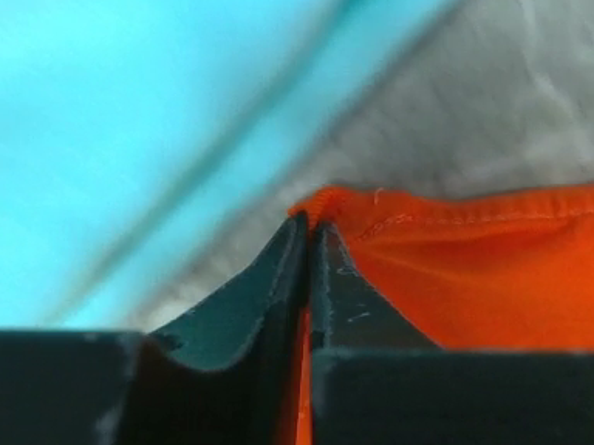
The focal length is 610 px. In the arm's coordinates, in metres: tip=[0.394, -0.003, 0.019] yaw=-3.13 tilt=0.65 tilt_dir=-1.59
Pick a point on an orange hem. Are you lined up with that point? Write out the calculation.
Orange hem: at (585, 254)
Spot straight below the gripper: (311, 225)
Offset right in the picture ≈ 0.071 m
Offset up in the picture ≈ -0.007 m
Picture right, in the arm's axes = (cos(yaw), sin(yaw)) = (cos(-3.13), sin(-3.13)) = (-1.000, -0.012)
Picture up, in the arm's axes = (-sin(yaw), cos(yaw)) = (0.012, -1.000)
Move = offset right · picture right + offset up · picture up = 0.071 · (-1.000, -0.012) + (-0.007) · (0.012, -1.000) = (-0.071, 0.006) m
Target = tip + move = (0.394, -0.003) + (-0.071, 0.006) = (0.323, 0.003) m
Length of the move = √((-0.071)² + 0.006²) = 0.071 m
Lined up (within 0.02 m)? 0.071 ≥ 0.02, so no
